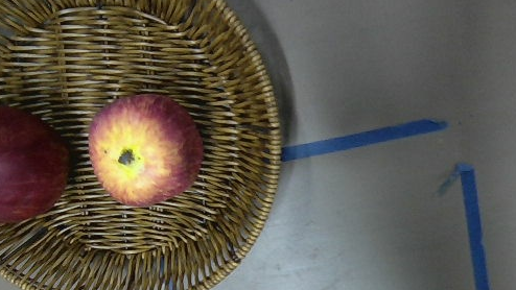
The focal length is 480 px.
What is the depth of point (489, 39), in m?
0.324
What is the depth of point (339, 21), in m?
0.328
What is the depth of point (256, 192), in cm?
33.2
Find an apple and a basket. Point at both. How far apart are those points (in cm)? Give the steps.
Apple: at (144, 140), depth ≈ 28.4 cm
Basket: at (66, 35), depth ≈ 33.5 cm
Offset in the image plane ≈ 10.6 cm
Depth offset = 33.5 − 28.4 = 5.1 cm
Straight-line distance = √(offset in the image plane² + depth offset²) = √(10.6² + 5.1²) = 11.8 cm
